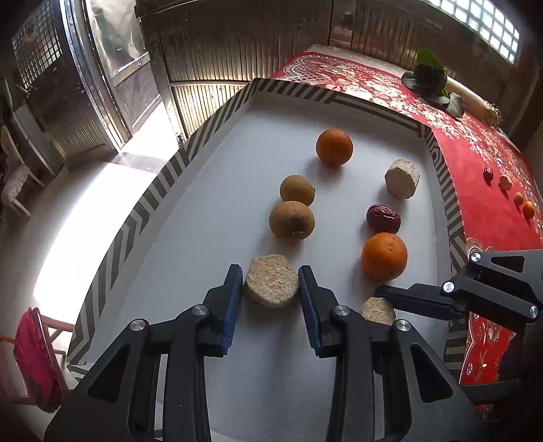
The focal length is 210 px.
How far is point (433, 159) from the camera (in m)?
0.169
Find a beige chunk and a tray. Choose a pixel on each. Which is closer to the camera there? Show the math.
Beige chunk: pixel (272, 281), depth ≈ 11.0 cm
Tray: pixel (190, 238), depth ≈ 14.3 cm
Comparison: 11.0 < 14.3
Answer: beige chunk
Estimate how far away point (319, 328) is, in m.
0.072
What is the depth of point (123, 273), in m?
0.112
